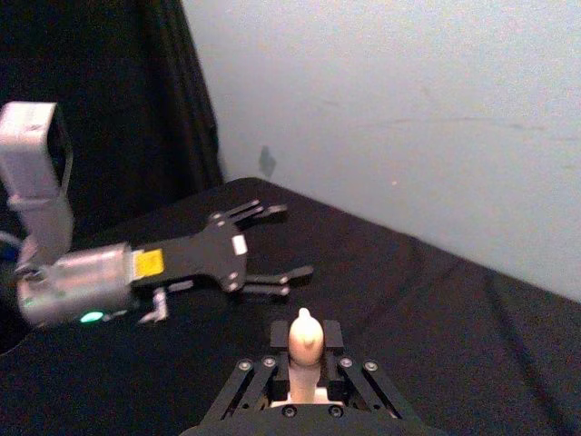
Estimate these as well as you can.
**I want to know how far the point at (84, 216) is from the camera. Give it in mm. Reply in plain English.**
Along the camera's viewing axis, the point at (84, 216) is 793 millimetres out.

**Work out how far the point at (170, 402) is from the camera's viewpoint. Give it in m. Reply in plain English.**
Relative to the camera, the point at (170, 402) sits at a depth of 0.329 metres.

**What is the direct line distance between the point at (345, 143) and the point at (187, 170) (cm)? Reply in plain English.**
Taking depth into account, the point at (345, 143) and the point at (187, 170) are 47.6 centimetres apart.

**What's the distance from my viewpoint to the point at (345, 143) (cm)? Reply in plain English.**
From the lens, the point at (345, 143) is about 56.0 centimetres away.

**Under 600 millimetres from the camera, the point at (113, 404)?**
Yep

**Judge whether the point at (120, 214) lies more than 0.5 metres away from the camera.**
Yep

